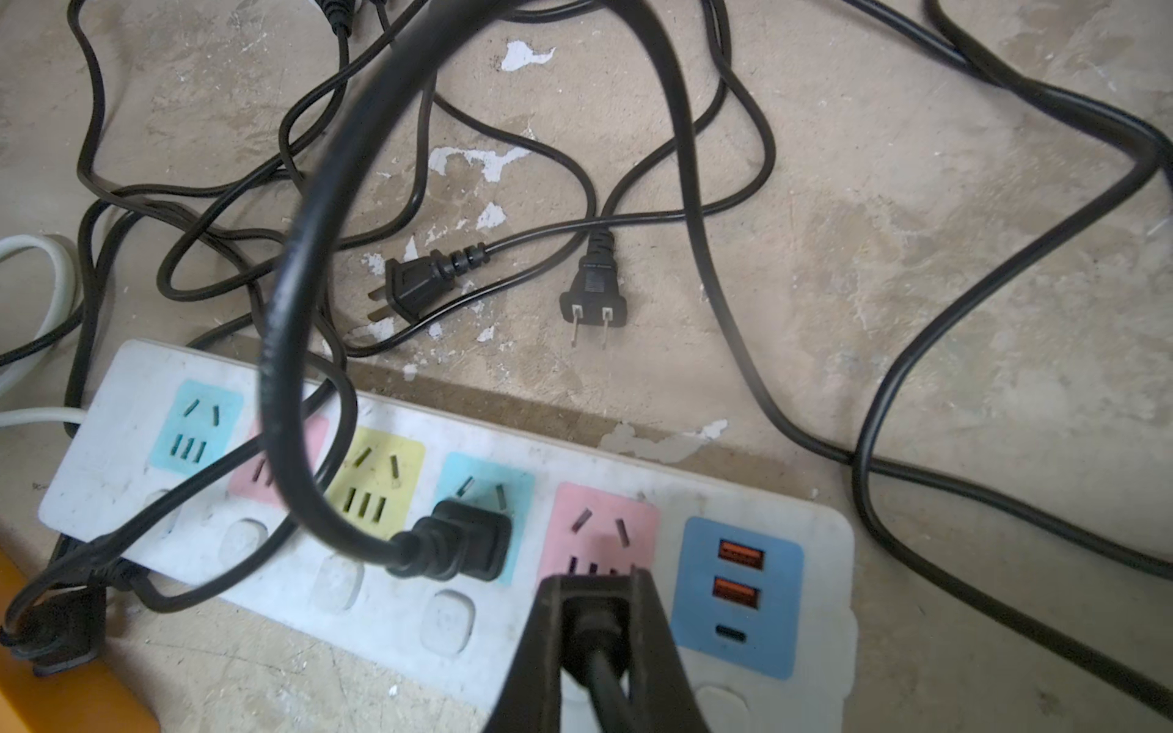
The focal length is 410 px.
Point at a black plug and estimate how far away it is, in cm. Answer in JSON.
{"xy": [592, 303], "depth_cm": 16.8}
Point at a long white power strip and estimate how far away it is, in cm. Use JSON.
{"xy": [747, 556], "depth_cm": 12.4}
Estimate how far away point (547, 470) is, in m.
0.14
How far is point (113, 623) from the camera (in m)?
0.18
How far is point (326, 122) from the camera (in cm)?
23.8
